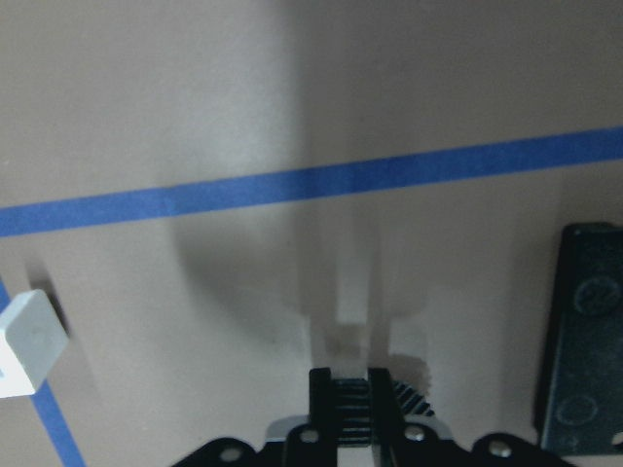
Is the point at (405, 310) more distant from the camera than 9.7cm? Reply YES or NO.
YES
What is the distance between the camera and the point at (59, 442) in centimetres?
18cm
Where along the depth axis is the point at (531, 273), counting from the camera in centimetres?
15cm
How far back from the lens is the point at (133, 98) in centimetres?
13cm
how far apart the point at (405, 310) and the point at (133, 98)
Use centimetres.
11cm
